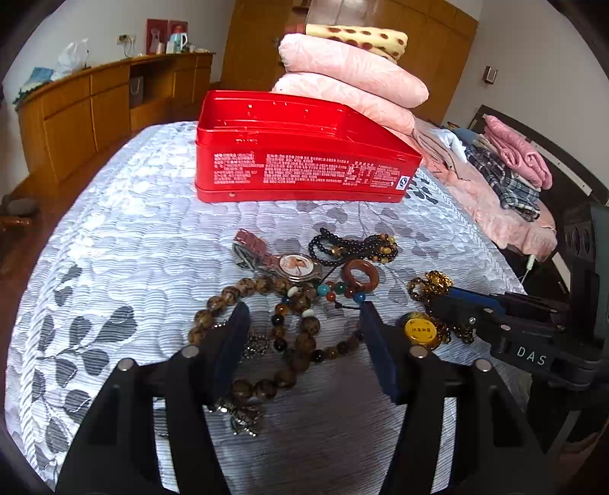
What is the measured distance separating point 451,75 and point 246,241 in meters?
3.873

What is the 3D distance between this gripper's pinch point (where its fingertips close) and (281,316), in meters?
0.015

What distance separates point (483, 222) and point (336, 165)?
39.80 inches

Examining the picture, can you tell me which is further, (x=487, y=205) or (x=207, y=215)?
(x=487, y=205)

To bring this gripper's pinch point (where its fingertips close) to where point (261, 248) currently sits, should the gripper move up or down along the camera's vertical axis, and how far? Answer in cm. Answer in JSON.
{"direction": "up", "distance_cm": 3.6}

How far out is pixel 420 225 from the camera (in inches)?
10.07

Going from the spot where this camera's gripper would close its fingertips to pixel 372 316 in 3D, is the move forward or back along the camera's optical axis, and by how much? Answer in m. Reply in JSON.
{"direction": "back", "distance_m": 0.030}

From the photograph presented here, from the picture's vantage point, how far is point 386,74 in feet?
2.300

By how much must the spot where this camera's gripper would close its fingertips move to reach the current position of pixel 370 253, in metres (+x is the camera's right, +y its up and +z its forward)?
(0.054, 0.032, 0.059)

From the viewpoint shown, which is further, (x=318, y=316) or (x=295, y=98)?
(x=295, y=98)

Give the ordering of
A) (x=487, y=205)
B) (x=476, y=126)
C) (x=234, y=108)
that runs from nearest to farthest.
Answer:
1. (x=234, y=108)
2. (x=487, y=205)
3. (x=476, y=126)

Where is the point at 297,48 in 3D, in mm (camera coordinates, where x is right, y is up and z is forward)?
(-36, 790, 665)

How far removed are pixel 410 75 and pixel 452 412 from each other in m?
1.112

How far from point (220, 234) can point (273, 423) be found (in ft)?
0.455

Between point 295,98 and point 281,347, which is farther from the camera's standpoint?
point 295,98

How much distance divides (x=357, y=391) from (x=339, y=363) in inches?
0.82

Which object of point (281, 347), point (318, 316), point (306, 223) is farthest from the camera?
point (306, 223)

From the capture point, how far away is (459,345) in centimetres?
14.8

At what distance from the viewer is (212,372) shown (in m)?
0.065

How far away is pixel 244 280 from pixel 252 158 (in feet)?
0.336

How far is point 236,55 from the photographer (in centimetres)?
271.1

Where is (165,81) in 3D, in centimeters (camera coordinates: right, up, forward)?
(-128.2, 152.8, 140.9)

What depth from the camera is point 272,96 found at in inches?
12.84

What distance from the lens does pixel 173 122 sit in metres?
1.540

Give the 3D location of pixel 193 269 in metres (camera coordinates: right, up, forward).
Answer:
(-0.076, -0.013, 0.145)

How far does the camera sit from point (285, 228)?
0.642 ft

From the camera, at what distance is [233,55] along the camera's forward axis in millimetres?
2706
